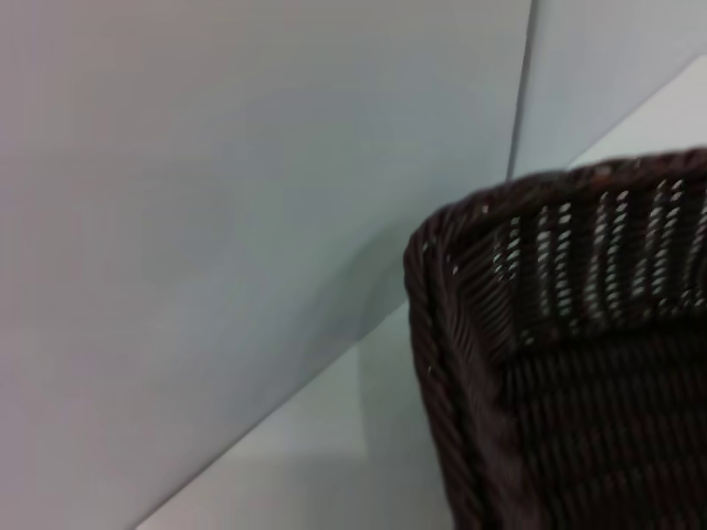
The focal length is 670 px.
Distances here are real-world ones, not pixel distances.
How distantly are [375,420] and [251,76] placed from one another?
0.723ft

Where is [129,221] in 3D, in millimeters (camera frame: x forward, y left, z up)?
(207, 66, 14)

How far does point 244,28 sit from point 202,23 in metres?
0.01

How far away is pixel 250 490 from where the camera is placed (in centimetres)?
34.7

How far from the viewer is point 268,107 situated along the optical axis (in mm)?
222

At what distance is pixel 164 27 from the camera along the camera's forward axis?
0.18m

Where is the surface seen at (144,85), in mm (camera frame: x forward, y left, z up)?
(184, 55, 50)

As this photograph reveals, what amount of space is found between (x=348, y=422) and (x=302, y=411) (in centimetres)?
2.7

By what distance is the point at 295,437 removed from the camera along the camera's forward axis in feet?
1.20

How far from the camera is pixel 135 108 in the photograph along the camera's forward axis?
0.19 m

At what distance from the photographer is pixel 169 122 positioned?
19.7 centimetres

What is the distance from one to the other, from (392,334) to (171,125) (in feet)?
0.76

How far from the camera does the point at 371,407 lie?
375mm

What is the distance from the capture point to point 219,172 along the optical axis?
22.3cm
